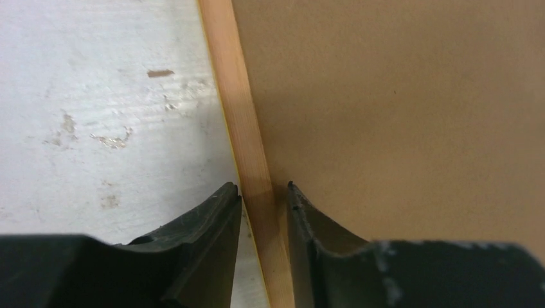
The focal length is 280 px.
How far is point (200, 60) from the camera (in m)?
0.144
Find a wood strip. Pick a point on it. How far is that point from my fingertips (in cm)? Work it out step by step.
Where the fingertips would meet: pixel (261, 189), depth ≈ 14.9 cm
Wood strip: pixel (241, 141), depth ≈ 14.2 cm
Ahead = object depth - fingertip depth = 14.2 - 14.9 = -0.7 cm
Right of the fingertips ≈ -1.0 cm
Down from the fingertips ≈ -2.5 cm
Distance = √(ahead² + right² + down²) = √((-0.7)² + (-1.0)² + (-2.5)²) = 2.8 cm
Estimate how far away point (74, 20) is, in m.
0.130
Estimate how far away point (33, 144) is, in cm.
13.3
